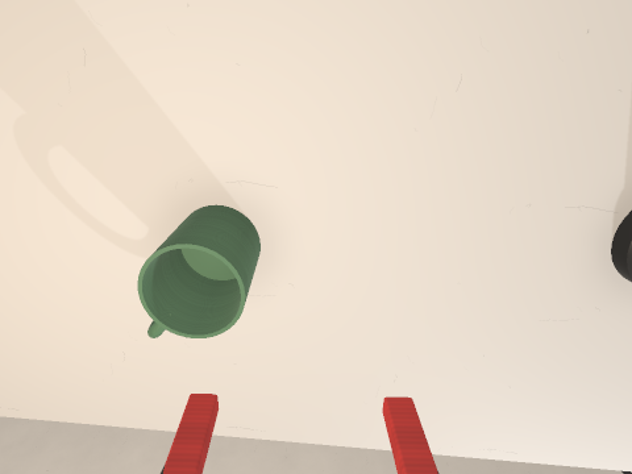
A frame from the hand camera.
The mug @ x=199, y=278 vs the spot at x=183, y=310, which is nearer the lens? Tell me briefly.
The spot at x=183, y=310 is nearer.
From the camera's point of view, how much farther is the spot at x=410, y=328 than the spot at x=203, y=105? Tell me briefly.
Roughly 7.9 centimetres.
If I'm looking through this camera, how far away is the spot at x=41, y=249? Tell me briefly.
I'd estimate 32.3 centimetres.
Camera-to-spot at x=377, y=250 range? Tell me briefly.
The camera is 32.9 centimetres from the spot at x=377, y=250.
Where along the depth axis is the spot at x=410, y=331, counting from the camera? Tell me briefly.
Roughly 36.1 centimetres.
